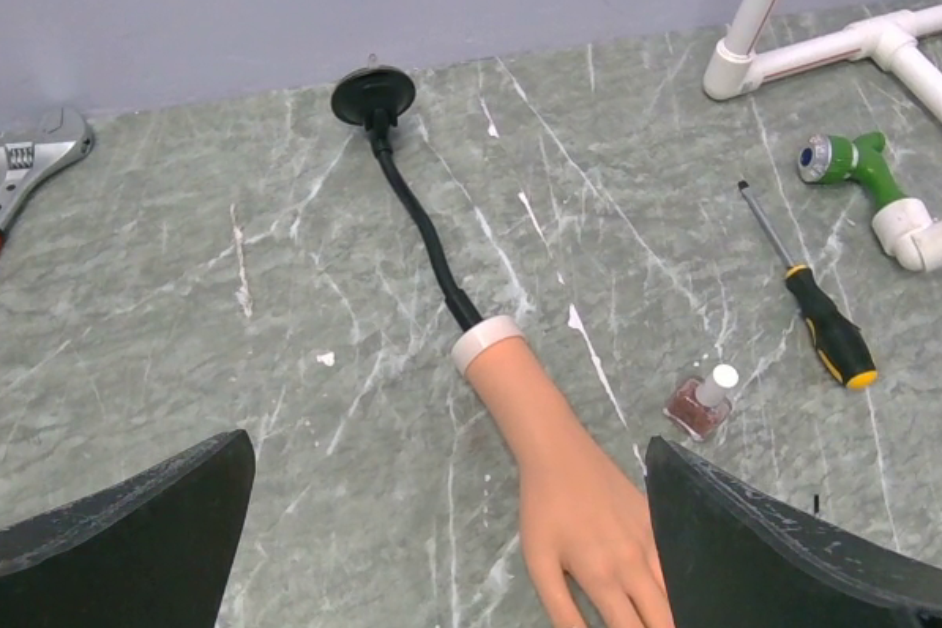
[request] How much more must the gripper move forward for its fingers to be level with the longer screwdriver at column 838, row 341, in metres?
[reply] ~0.235 m
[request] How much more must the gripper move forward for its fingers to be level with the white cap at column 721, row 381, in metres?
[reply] ~0.172 m
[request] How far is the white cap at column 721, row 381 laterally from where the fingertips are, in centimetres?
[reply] 15.0 cm right
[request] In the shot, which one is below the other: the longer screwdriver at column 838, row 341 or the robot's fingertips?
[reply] The robot's fingertips
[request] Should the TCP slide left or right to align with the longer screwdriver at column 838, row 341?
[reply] Right
